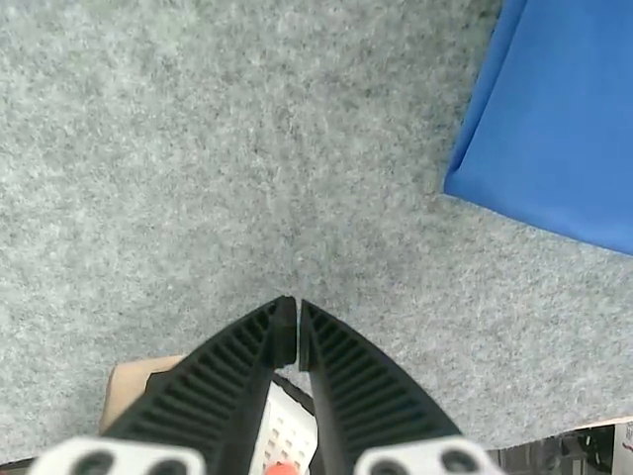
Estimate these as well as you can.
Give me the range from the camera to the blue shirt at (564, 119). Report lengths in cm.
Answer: Roughly 16.6 cm
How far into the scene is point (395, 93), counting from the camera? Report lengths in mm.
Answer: Roughly 191 mm
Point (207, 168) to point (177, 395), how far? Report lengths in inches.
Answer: Roughly 5.3 in
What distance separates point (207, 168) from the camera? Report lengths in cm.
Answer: Roughly 20.8 cm
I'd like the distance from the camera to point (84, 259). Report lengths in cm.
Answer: Roughly 23.1 cm
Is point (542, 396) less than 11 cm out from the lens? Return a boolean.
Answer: False
